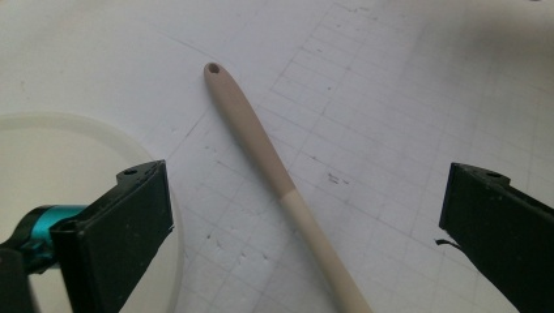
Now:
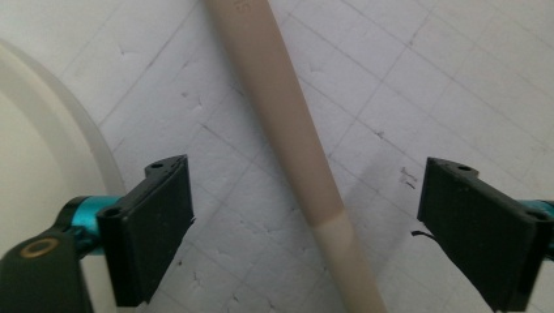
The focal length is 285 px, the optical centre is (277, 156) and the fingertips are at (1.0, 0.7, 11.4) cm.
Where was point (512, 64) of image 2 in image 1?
[377, 118]
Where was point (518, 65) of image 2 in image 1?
[380, 119]
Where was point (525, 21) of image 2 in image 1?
[379, 99]
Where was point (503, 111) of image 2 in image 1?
[378, 140]
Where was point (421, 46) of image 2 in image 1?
[328, 114]
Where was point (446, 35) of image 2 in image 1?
[340, 108]
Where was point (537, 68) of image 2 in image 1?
[390, 119]
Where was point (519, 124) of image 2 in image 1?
[388, 146]
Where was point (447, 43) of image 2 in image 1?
[342, 111]
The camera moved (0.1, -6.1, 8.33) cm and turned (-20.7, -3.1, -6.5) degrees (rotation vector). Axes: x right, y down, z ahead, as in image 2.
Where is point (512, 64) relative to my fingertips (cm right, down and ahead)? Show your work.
Match in image 1: (377, 118)
Lens distortion: small
Without the rotation = (377, 118) rotated by (20.7, 3.1, 6.5) degrees = (419, 16)
Disparity in x = 419 − 512 = -93 px
Pixels from centre = 419 − 277 = 142 px
Depth = (focal length × move right − pixels from centre × move ahead) ÷ disparity = (285 × 0.1 − 142 × 8.33) ÷ (-93) = (28.5 − 1182.86) ÷ (-93) = -1154.36 ÷ (-93) = 12.4 cm
Right of the camera ≈ 10.4 cm
Down from the camera ≈ -4.1 cm
From the fingertips = (right, down, depth) − fingertips = (10.4, -4.1, 12.4) − (1.0, 0.7, 11.4) = (9.4, -4.8, 1.0) cm
Is that point where the fingertips would close? no
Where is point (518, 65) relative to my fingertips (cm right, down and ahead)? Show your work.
Match in image 1: (380, 119)
Lens distortion: small
Without the rotation = (380, 119) rotated by (20.7, 3.1, 6.5) degrees = (422, 17)
Disparity in x = 422 − 518 = -96 px
Pixels from centre = 422 − 277 = 145 px
Depth = (focal length × move right − pixels from centre × move ahead) ÷ disparity = (285 × 0.1 − 145 × 8.33) ÷ (-96) = (28.5 − 1207.85) ÷ (-96) = -1179.35 ÷ (-96) = 12.3 cm
Right of the camera = (x − centre x) × depth ÷ focal length = (518 − 277) × 12.3 ÷ 285 = 10.4 cm
Down from the camera = (y − centre y) × depth ÷ focal length = (65 − 156) × 12.3 ÷ 285 = -3.9 cm
From the fingertips = (right, down, depth) − fingertips = (10.4, -3.9, 12.3) − (1.0, 0.7, 11.4) = (9.4, -4.6, 0.9) cm
Is that point where the fingertips would close? no
